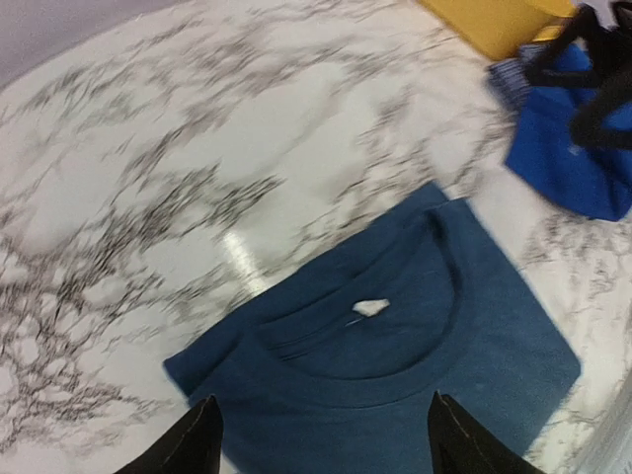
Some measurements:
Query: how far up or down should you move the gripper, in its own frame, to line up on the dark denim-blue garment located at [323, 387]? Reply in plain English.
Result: The gripper's vertical error to the dark denim-blue garment located at [323, 387], expressed in its own frame, is 78 mm down.
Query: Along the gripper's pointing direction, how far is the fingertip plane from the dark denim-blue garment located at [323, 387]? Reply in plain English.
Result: The fingertips would come level with the dark denim-blue garment located at [323, 387] after a forward move of 80 mm.
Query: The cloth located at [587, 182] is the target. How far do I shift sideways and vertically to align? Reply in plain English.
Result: Before approaching the cloth located at [587, 182], the arm must first move 295 mm to the right and 30 mm up.
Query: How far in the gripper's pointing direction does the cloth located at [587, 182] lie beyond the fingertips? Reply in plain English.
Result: The gripper's remaining advance to be level with the cloth located at [587, 182] is 229 mm.
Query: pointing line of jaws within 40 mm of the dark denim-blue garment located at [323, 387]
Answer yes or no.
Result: No
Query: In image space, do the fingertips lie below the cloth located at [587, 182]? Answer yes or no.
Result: Yes.
